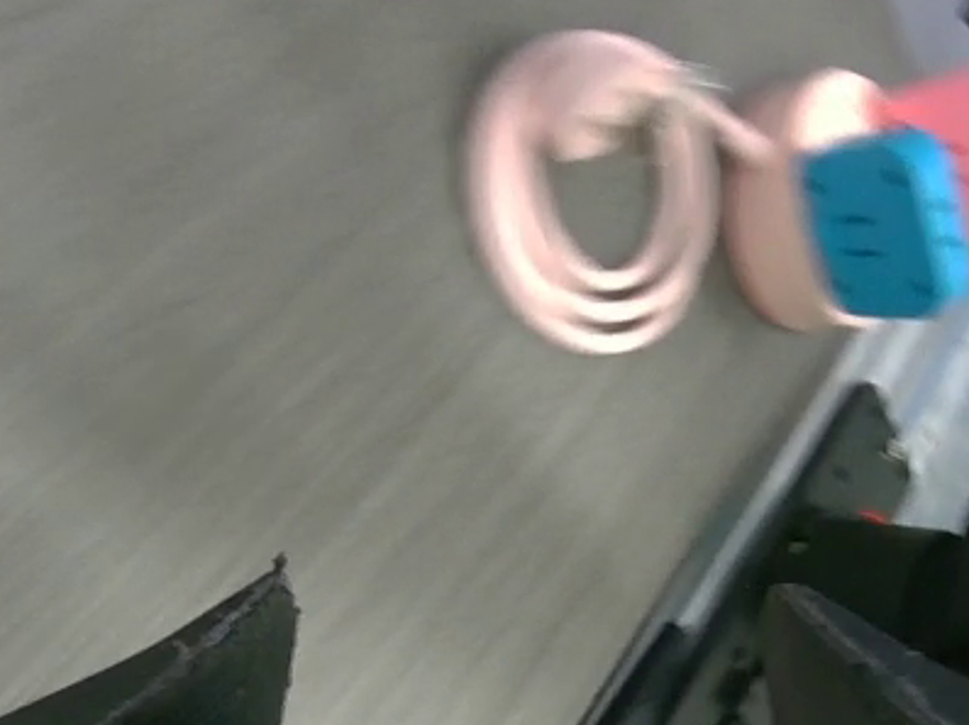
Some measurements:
the blue plug seen at x=889, y=223 offset left or right of the jaws (centimetres; use signs: + is right):
+12.5
end effector tip to the coil seen at x=591, y=189 distance (centimetres):
20.6
the pink socket seen at x=787, y=252 sideways correction (centimetres; positive means right):
+9.8
forward gap from the fingertips along the tool axis to the pink socket seen at x=787, y=252 (centimetres):
23.2
